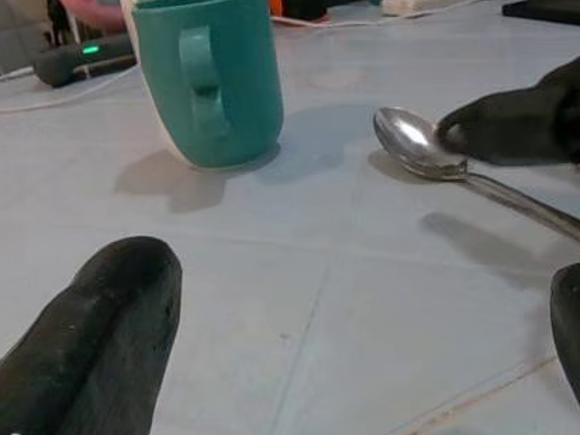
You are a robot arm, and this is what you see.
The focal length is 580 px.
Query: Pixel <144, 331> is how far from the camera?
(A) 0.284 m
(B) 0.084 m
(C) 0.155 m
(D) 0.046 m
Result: (B) 0.084 m
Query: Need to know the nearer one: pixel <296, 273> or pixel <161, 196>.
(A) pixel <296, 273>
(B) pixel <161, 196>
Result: (A) pixel <296, 273>
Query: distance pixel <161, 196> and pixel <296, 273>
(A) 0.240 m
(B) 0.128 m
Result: (B) 0.128 m
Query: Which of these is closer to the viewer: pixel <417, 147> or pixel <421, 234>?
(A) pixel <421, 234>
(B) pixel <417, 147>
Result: (A) pixel <421, 234>
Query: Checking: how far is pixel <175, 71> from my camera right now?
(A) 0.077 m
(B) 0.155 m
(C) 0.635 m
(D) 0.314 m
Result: (D) 0.314 m
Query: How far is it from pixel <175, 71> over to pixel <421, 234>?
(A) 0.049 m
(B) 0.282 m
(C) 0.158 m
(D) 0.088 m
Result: (C) 0.158 m
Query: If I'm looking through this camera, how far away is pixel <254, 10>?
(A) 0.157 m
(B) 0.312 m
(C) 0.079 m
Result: (B) 0.312 m
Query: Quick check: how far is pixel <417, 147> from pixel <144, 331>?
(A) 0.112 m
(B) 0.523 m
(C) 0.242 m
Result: (C) 0.242 m
